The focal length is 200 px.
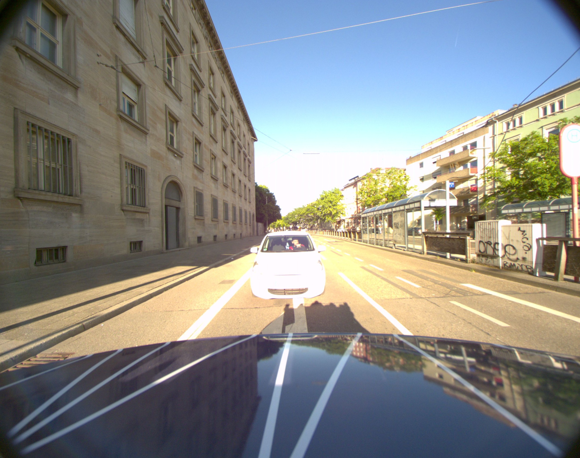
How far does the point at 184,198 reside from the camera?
14.1 meters

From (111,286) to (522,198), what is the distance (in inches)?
1396

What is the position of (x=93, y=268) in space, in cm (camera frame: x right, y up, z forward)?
(-739, -141, 762)

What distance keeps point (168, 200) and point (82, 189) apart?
5476 millimetres

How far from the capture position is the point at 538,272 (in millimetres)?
5177

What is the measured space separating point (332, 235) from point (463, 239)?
77.9 feet

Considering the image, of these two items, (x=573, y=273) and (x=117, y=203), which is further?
(x=117, y=203)

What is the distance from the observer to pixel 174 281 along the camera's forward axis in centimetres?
652

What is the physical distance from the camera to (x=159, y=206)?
453 inches

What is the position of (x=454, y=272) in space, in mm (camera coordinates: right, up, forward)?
(5540, -1397, 6920)

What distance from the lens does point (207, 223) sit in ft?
58.8

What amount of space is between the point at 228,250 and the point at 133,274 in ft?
26.4

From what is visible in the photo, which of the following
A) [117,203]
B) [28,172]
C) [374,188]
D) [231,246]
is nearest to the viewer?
[28,172]

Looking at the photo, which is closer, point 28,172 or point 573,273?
point 573,273

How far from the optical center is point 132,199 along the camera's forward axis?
995 cm

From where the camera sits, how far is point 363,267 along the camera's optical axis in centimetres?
820

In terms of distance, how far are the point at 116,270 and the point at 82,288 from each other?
2507 mm

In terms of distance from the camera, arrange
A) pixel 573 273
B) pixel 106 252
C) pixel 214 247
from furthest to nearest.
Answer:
pixel 214 247
pixel 106 252
pixel 573 273

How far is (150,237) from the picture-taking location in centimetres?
1066

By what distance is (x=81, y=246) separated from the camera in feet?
23.6

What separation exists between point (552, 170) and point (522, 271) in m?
22.8

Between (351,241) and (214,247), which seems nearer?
(214,247)

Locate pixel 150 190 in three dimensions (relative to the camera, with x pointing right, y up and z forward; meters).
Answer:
(-7.44, 2.17, 10.80)
